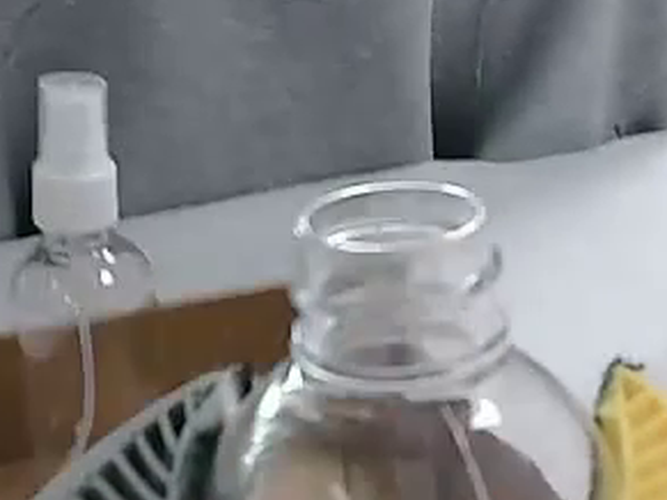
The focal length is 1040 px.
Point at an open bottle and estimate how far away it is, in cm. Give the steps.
Pixel: (399, 411)
Edge pixels: (239, 455), (592, 455)
Size in pixels = 592 - 239 = 353 px
True size ≈ 3.5 cm
Distance = focal length · true size / size in pixels = 1040 · 3.5 / 353 = 10.3 cm
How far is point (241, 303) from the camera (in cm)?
35.1
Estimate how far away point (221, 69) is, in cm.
49.4
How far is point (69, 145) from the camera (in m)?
0.269
